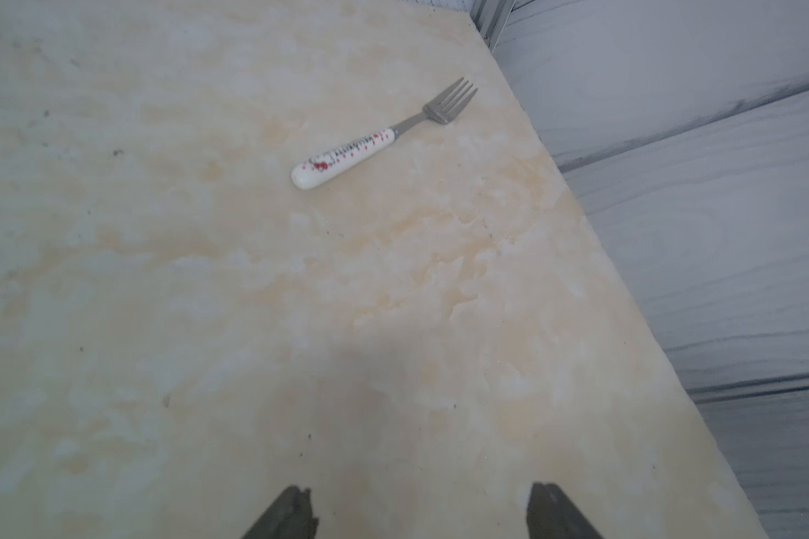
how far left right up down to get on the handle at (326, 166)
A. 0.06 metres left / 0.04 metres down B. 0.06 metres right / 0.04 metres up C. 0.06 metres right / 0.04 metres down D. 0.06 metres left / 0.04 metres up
D. 0.06 metres left / 0.04 metres up
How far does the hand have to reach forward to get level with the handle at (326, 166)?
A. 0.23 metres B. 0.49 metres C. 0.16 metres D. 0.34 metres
C. 0.16 metres
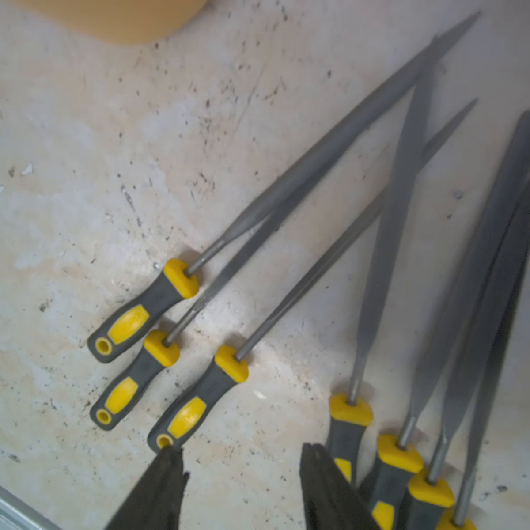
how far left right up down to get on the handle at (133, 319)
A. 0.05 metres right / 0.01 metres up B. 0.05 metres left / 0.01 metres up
B. 0.05 metres left / 0.01 metres up
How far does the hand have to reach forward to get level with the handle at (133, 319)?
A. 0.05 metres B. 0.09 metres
A. 0.05 metres
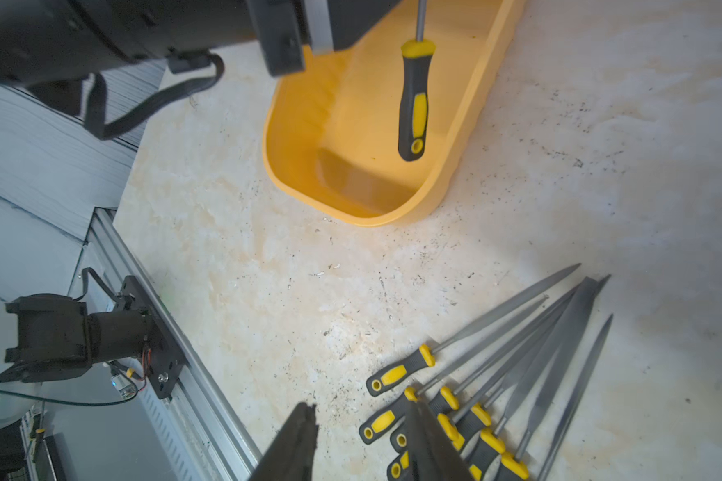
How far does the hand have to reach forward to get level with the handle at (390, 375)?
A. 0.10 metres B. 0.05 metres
A. 0.10 metres
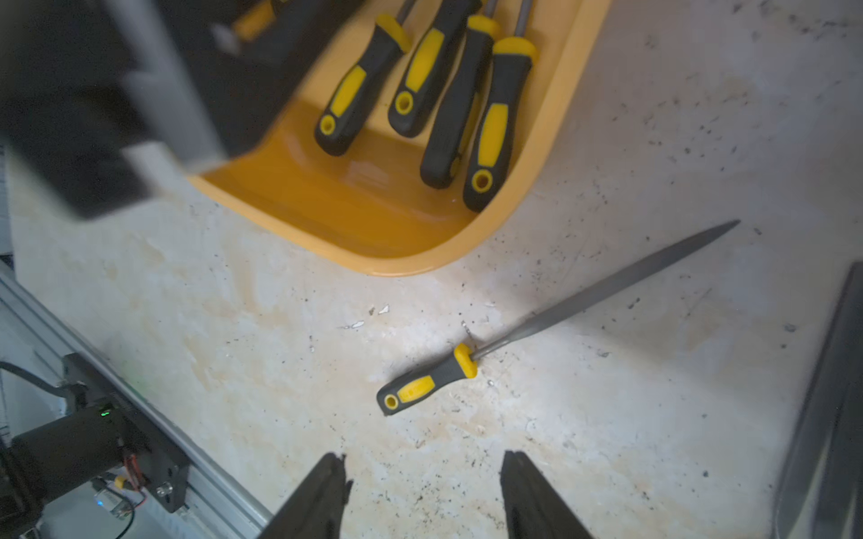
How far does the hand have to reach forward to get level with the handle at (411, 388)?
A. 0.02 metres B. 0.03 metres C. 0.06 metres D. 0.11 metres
C. 0.06 metres
